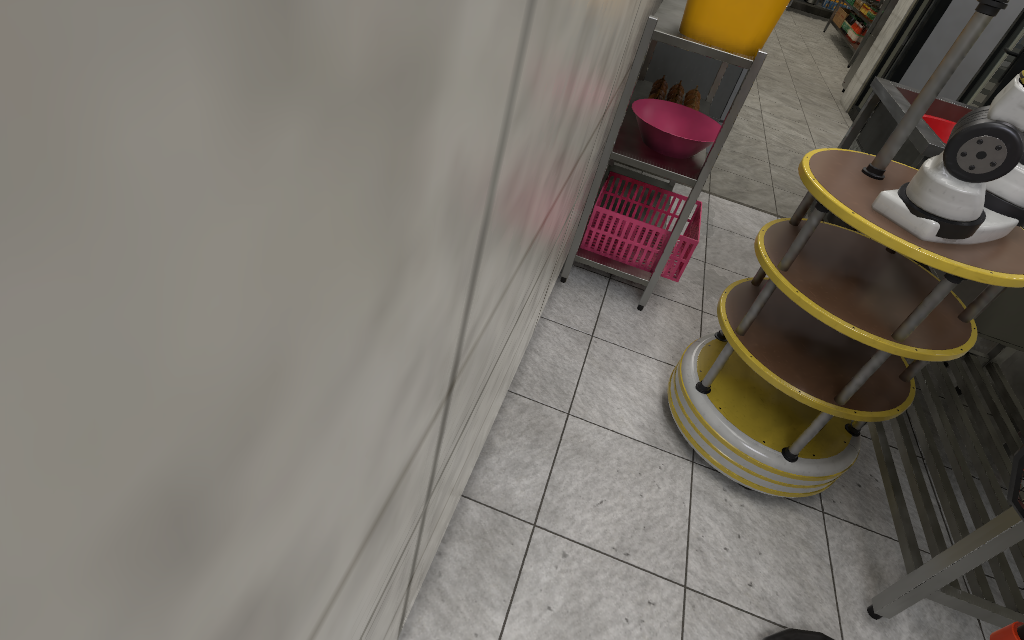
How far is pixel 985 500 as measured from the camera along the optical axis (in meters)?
1.914

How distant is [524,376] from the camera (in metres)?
1.891

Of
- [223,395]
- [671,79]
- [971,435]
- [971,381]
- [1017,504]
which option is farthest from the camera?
[671,79]

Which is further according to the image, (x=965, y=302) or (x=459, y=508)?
(x=965, y=302)

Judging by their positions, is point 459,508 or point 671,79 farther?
point 671,79

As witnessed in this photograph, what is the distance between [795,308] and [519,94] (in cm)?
154.9

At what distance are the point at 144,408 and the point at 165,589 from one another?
3.61 inches

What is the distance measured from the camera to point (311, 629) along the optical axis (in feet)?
1.456

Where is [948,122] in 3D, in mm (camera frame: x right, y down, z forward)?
(2018, -913, 2569)

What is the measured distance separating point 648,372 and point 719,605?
81.5cm

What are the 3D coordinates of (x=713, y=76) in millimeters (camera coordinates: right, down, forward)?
(1239, -1497, 3417)

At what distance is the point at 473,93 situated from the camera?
350 mm

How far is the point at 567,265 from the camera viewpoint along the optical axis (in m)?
2.281

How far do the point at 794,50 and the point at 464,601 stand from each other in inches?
328.42

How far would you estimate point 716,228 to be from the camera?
3.019m

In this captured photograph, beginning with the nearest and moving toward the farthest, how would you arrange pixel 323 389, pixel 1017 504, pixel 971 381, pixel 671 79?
pixel 323 389 < pixel 1017 504 < pixel 971 381 < pixel 671 79

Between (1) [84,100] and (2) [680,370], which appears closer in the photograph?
(1) [84,100]

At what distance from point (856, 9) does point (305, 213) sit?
33.123ft

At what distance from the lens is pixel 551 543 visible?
146.1 centimetres

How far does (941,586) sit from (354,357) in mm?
1645

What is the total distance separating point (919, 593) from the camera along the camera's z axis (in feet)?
4.519

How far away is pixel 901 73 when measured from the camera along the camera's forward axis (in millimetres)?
4734

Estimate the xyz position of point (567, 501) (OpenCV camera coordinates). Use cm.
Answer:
(15.6, 51.1, 156.4)
